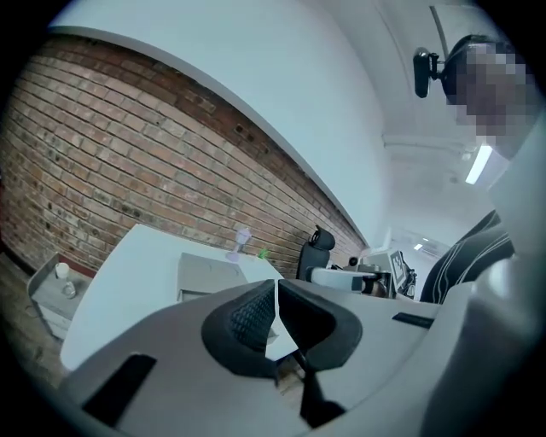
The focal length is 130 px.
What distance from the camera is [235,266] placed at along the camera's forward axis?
50.5 centimetres

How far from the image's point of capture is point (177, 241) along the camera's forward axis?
51.8 centimetres

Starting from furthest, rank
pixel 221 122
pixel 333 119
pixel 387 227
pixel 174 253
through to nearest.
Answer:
pixel 387 227, pixel 333 119, pixel 221 122, pixel 174 253

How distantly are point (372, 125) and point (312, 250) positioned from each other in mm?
1588

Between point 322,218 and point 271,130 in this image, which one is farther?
point 322,218

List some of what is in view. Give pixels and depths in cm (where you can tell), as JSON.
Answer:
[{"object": "box", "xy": [207, 275], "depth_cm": 36.4}, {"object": "purple glass", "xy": [243, 241]}]

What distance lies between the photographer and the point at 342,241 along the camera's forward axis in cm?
170.1

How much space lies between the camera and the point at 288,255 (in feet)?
3.530

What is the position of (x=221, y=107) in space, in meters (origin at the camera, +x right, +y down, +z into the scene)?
(-0.247, -0.520, 0.478)

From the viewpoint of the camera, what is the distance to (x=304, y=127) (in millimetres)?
619

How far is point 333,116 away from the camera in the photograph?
0.709m

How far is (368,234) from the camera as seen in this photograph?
1.968 metres

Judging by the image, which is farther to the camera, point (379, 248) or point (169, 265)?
point (379, 248)

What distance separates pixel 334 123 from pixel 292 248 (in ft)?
3.367

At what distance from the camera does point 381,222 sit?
8.130ft

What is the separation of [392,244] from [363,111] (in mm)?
3749

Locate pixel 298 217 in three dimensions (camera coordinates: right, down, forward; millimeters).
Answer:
(193, -1, 994)

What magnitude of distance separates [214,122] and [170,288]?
2.227ft
